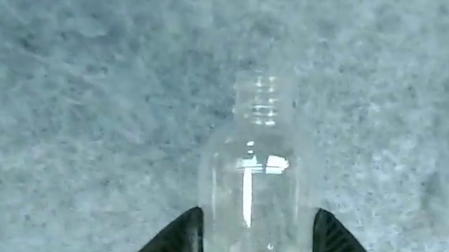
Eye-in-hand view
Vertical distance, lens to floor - 128 mm.
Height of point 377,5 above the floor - 0 mm.
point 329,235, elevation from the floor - 33 mm.
